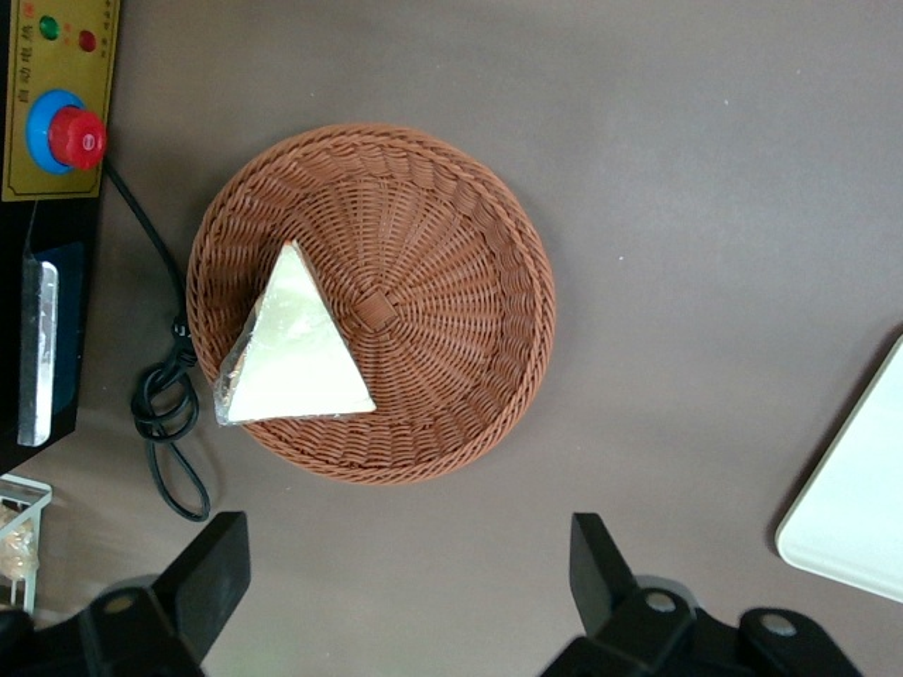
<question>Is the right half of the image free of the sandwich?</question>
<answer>Yes</answer>
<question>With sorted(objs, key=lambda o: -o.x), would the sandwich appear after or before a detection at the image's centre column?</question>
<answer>After</answer>
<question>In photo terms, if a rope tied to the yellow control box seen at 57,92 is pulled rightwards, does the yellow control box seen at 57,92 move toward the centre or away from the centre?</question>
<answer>Toward the centre</answer>
